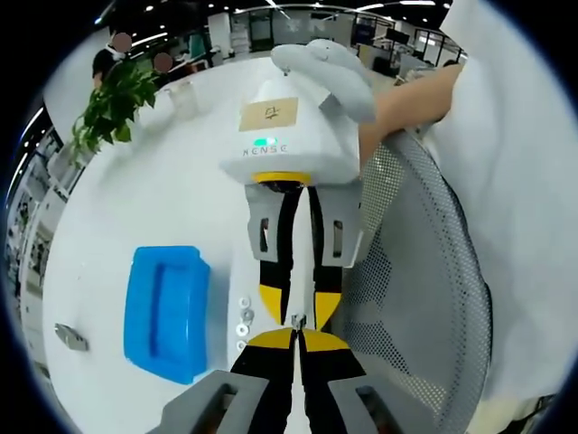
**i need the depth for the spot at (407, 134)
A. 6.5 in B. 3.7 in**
A.

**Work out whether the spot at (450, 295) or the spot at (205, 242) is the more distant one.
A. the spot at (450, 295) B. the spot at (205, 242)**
B.

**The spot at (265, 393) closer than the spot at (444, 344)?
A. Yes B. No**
A.

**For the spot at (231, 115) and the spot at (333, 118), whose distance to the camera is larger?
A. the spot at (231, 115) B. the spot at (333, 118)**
A.

